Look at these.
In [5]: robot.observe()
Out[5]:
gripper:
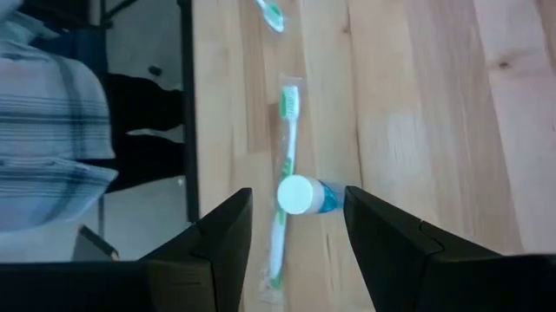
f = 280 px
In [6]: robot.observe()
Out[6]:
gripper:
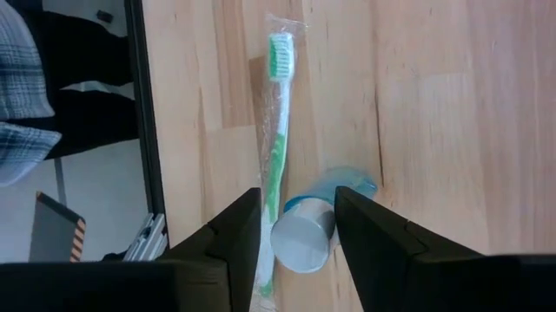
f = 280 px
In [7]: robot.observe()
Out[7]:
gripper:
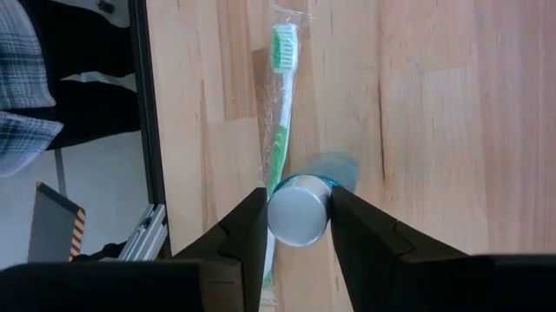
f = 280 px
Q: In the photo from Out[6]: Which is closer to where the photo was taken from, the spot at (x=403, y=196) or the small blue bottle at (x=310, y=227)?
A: The small blue bottle at (x=310, y=227) is closest.
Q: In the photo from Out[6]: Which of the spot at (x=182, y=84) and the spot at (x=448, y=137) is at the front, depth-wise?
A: The nearer one is the spot at (x=448, y=137).
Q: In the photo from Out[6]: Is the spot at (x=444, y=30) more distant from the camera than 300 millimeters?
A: No.
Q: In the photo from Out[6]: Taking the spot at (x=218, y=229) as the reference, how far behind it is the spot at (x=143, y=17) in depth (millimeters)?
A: Roughly 167 millimeters.
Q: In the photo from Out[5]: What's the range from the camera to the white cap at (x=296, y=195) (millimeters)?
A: The depth is 162 millimeters.
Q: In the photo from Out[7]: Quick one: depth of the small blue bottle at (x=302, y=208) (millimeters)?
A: It's 99 millimeters away.
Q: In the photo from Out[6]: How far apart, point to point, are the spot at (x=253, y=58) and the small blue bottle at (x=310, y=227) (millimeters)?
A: My estimate is 139 millimeters.
